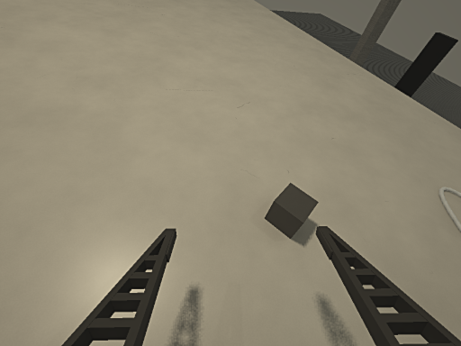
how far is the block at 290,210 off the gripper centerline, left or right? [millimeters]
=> 41 millimeters to the right
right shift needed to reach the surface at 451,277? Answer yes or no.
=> yes
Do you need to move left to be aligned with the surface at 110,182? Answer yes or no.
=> yes
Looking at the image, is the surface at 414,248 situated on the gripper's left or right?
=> right
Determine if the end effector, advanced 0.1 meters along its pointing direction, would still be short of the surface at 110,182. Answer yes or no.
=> no
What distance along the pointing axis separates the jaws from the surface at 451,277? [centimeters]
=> 3.9 centimeters
